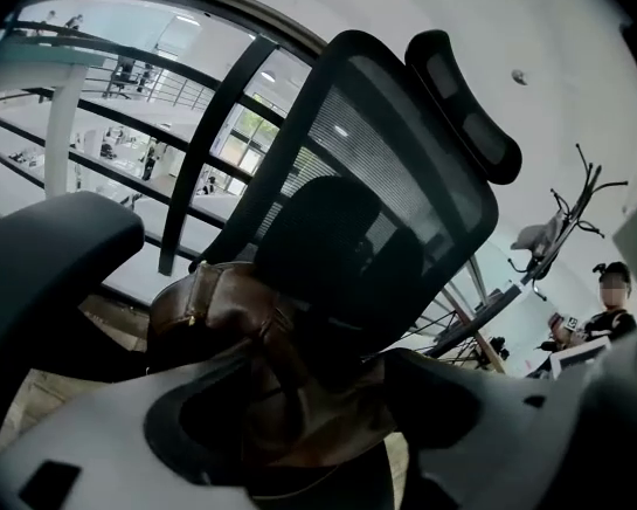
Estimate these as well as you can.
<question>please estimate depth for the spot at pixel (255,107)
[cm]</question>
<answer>Maybe 35.6 centimeters.</answer>
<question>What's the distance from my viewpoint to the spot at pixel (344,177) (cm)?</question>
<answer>About 24.8 centimeters.</answer>
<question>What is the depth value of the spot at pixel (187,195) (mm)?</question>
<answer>The spot at pixel (187,195) sits about 430 millimeters away.</answer>
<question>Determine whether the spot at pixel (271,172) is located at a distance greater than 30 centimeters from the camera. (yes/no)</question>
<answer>no</answer>
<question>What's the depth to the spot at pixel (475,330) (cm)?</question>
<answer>I'd say 51.6 centimeters.</answer>
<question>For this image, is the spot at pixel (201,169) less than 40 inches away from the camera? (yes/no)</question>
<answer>yes</answer>
